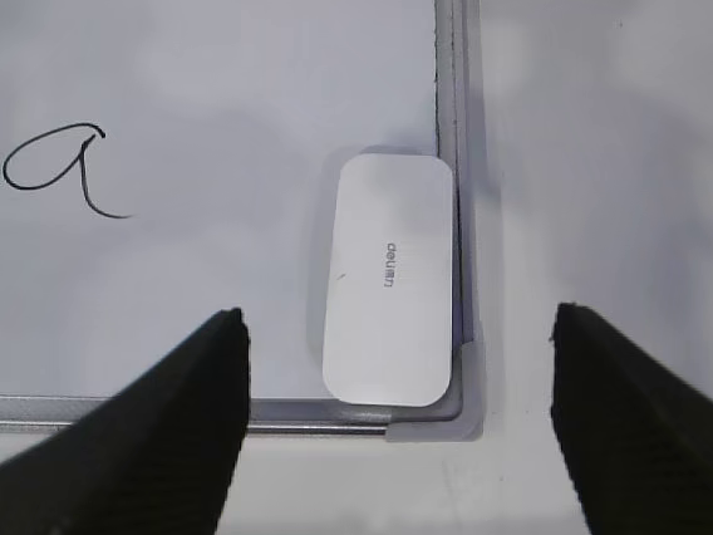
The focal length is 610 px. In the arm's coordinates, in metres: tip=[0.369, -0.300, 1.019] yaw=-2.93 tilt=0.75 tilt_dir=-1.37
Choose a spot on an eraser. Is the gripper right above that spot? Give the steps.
Eraser: at (387, 279)
Where the gripper would land: (389, 392)
Error right in the image ≈ -0.001 m
Error up in the image ≈ 0.053 m
Image right, in the arm's axes = (cos(yaw), sin(yaw)) = (cos(-2.93), sin(-2.93)) = (-0.978, -0.210)
Image up, in the arm's axes = (-sin(yaw), cos(yaw)) = (0.210, -0.978)
Move = error right × image right + error up × image up = -0.001 × (-0.978, -0.210) + 0.053 × (0.210, -0.978) = (0.012, -0.052) m
Goal = tip + move = (0.369, -0.300) + (0.012, -0.052) = (0.381, -0.352) m
Length of the move = √(0.012² + (-0.052)²) = 0.053 m
Lined up (within 0.02 m)? 0.053 ≥ 0.02, so no
